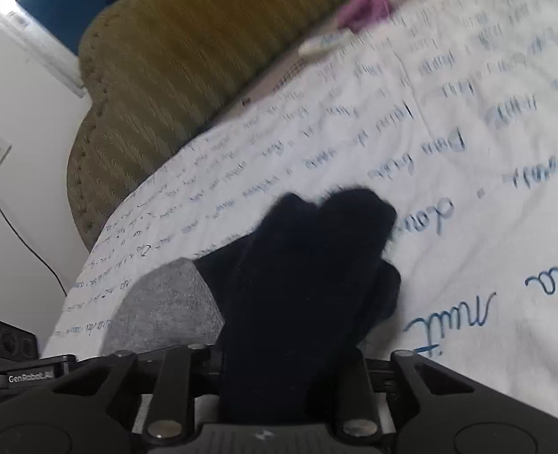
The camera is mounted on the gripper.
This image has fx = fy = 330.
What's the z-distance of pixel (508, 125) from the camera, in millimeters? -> The depth is 164mm.
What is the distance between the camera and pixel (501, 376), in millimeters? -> Approximately 92mm.
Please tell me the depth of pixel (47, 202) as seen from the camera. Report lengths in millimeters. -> Approximately 927mm.
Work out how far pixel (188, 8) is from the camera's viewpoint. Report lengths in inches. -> 36.3in.
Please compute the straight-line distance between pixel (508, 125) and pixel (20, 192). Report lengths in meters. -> About 1.242m apart.
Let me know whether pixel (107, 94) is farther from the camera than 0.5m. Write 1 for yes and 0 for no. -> 1
